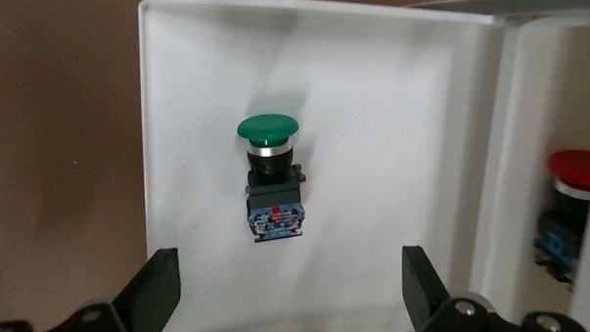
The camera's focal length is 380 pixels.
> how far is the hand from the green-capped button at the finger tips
83 millimeters
